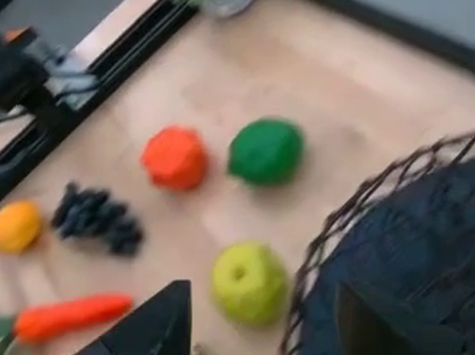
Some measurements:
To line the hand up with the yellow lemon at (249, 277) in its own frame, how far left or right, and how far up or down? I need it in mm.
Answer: Right 17 millimeters / down 135 millimeters.
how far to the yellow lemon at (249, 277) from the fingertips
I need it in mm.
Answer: 298 millimeters.
